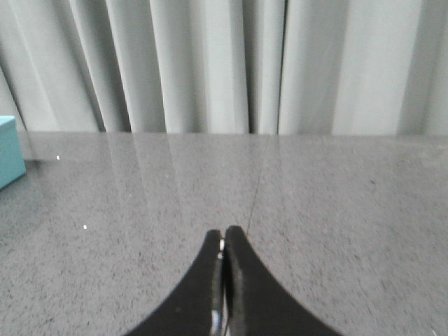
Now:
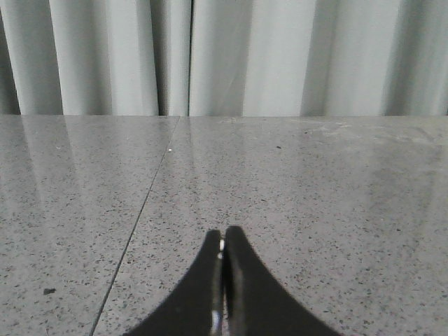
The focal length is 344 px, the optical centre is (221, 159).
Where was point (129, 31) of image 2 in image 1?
[224, 56]
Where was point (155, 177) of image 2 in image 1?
[250, 214]
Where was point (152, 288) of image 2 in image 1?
out of view
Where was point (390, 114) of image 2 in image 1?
out of view
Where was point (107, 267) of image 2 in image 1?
hidden
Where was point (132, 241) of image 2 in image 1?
hidden
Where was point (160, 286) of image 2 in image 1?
out of view
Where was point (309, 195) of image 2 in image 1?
[402, 250]
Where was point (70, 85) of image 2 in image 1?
[171, 105]
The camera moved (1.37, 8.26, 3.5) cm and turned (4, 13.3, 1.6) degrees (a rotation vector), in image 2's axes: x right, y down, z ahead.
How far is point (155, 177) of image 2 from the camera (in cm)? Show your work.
Match in image 1: (250, 214)
Lens distortion: small
Without the rotation = (250, 214) rotated by (-4, -13.3, -1.6) degrees = (171, 240)
Parallax in y = 240 - 177 = 63 px
Pixels from centre = 240 - 159 = 81 px
Depth = (focal length * move down - pixels from centre * move ahead) / parallax = (344 * 8.26 - 81 * 3.5) / 63 = (2841.44 - 283.5) / 63 = 2557.94 / 63 = 40.6 cm
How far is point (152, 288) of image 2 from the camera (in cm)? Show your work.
Match in image 1: out of view, so can't triangulate
Depth ≈ 23.9 cm
